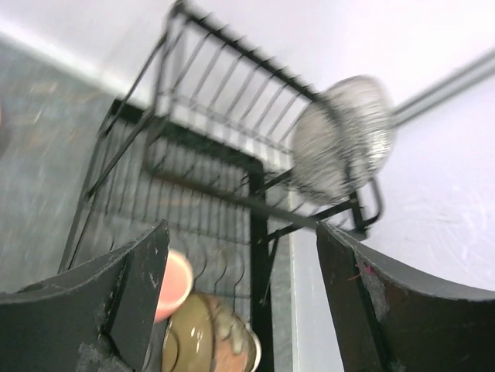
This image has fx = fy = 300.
Operator: Sideways move to line up with the salmon-pink mug, please.
(1) left 7 cm
(2) right 7 cm
Robot: (1) left 7 cm
Operator: What depth does the camera see the dish rack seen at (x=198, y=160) at?
(1) 56 cm
(2) 35 cm
(3) 21 cm
Robot: (1) 56 cm
Operator: In the direction the gripper is pointing, how far off is the salmon-pink mug?
(1) 2 cm
(2) 5 cm
(3) 3 cm
(4) 1 cm
Robot: (2) 5 cm
Operator: Test item: indicate whether the dish rack is located left or right of the gripper.
(1) right
(2) left
Robot: (2) left
